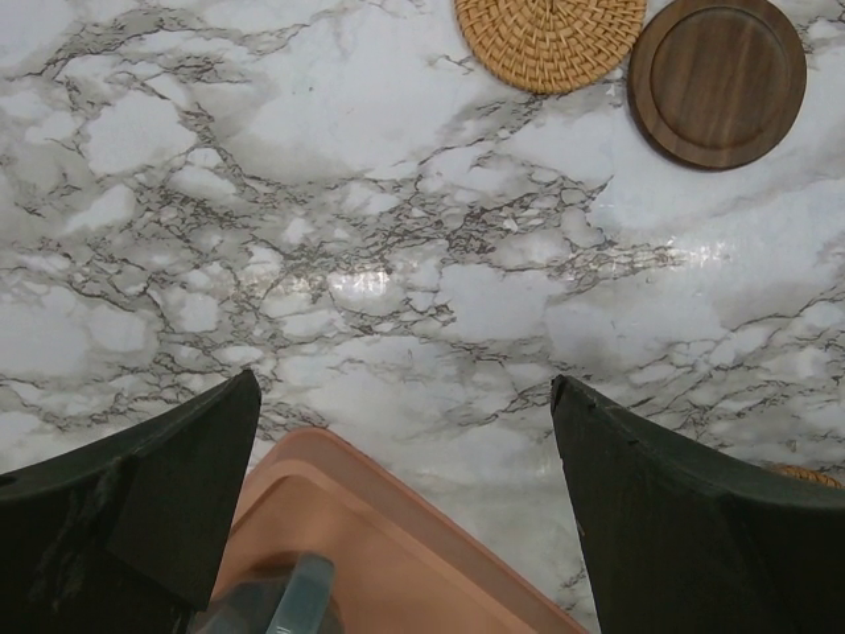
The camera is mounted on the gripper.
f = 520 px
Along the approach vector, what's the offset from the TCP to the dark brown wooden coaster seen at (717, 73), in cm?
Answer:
About 18.3 cm.
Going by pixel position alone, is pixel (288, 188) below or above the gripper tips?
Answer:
Above.
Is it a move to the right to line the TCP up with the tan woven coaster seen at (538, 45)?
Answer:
Yes.
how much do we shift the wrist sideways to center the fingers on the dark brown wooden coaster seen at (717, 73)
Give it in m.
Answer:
Right by 0.155 m.
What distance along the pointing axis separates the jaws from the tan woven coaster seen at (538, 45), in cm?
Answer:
About 19.3 cm.
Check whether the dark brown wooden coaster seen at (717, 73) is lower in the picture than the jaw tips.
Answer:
No.
